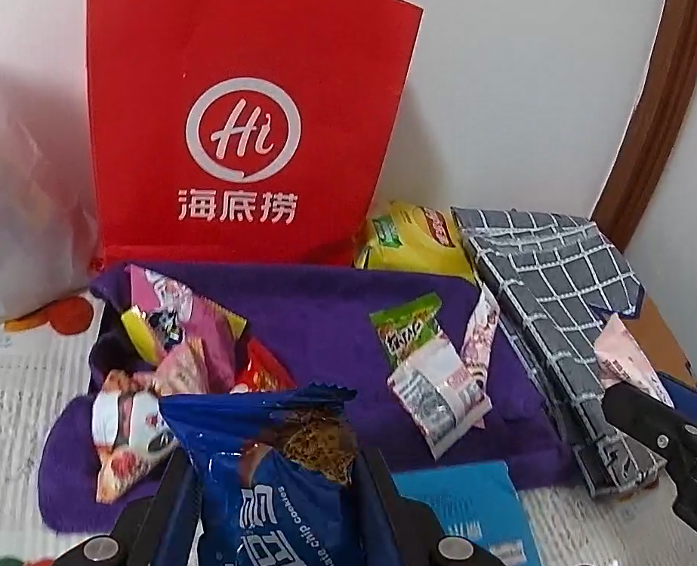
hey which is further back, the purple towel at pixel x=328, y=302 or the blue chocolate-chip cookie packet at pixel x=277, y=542 the purple towel
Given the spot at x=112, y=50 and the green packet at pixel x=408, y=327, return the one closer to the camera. the spot at x=112, y=50
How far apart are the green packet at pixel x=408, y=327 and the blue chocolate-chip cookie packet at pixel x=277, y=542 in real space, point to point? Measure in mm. 284 millimetres
